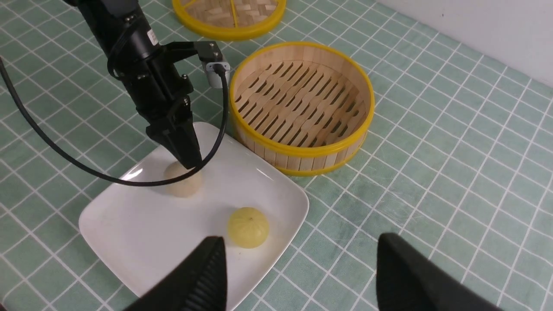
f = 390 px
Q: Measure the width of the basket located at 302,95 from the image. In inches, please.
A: Approximately 9.0 inches
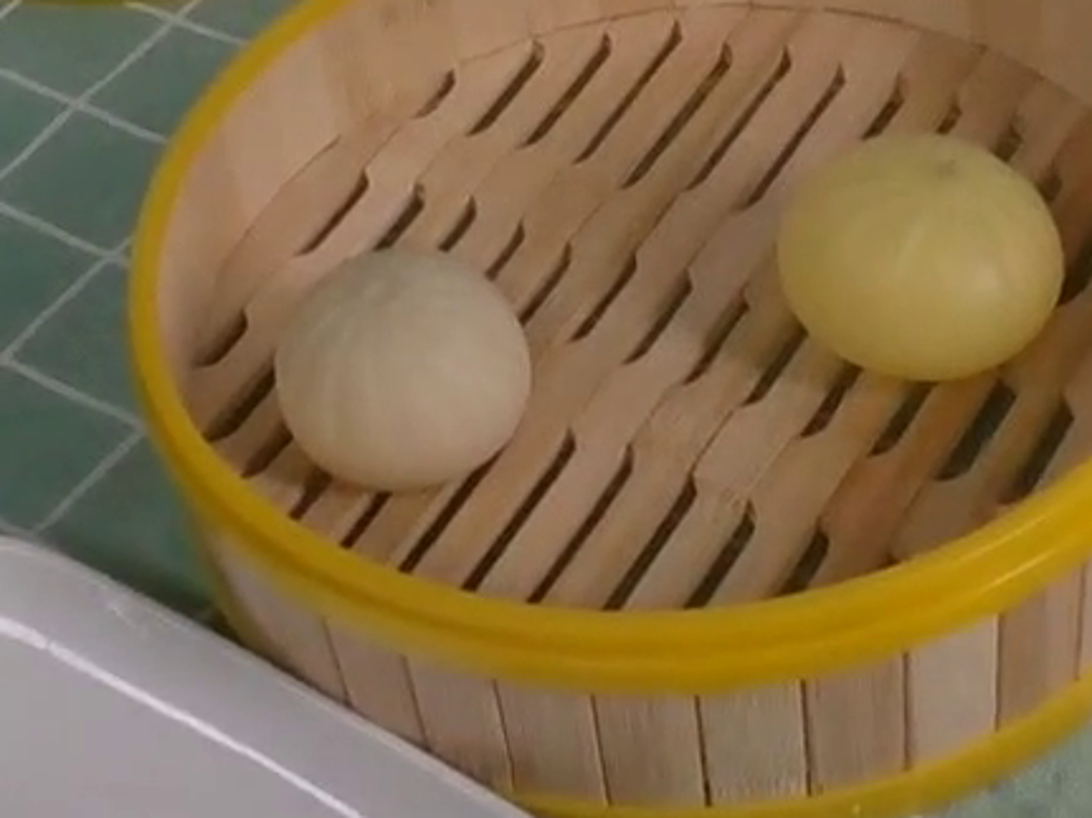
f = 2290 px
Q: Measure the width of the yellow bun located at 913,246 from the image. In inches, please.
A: Approximately 2.2 inches
